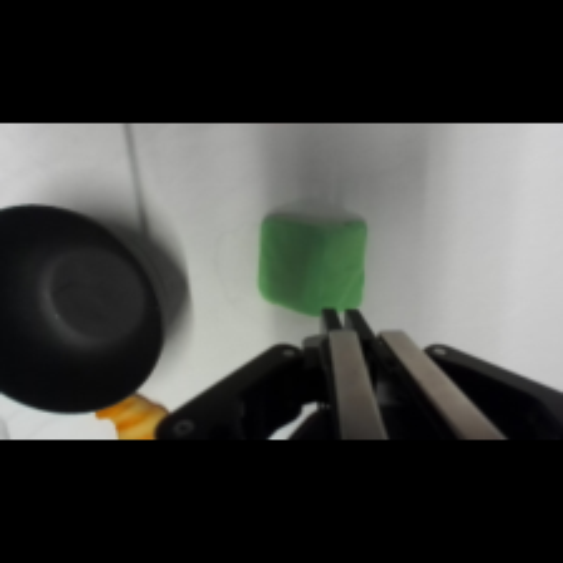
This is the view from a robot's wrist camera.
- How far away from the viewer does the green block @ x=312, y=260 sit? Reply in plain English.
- The range from the camera to the green block @ x=312, y=260 is 0.248 m.
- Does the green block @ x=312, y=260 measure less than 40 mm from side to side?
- no
